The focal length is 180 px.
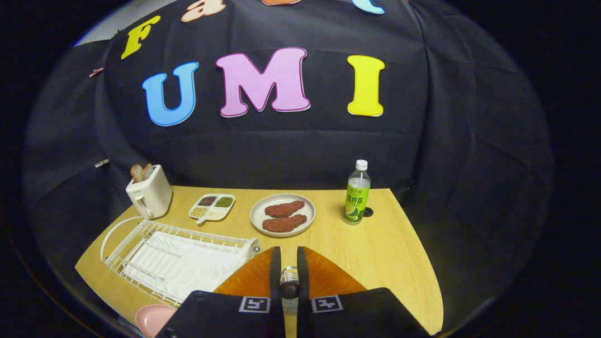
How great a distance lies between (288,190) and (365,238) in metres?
0.359

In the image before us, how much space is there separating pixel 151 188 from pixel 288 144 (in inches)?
21.03

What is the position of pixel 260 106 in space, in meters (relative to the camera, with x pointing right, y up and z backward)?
(-0.142, 0.260, -0.622)

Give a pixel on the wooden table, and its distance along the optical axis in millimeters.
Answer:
[387, 257], 354 millimeters

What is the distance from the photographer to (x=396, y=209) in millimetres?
529

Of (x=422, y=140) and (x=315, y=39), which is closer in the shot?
(x=315, y=39)

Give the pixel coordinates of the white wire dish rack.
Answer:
(174, 257)

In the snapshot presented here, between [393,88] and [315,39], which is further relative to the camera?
[393,88]

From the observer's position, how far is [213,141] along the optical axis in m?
0.669

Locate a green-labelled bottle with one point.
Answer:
(357, 193)

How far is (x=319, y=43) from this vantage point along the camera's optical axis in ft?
1.715

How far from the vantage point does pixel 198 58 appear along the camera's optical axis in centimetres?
51.3

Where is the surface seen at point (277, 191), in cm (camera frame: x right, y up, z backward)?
(-8.8, -9.9, -67.9)

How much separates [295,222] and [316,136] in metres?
0.372

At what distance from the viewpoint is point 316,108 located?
0.631 meters

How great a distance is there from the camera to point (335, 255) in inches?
15.10

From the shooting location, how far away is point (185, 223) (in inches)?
19.28

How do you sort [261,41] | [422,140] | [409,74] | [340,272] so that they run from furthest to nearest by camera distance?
[422,140]
[409,74]
[261,41]
[340,272]

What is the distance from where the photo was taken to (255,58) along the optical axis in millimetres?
539

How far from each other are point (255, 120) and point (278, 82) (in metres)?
0.182
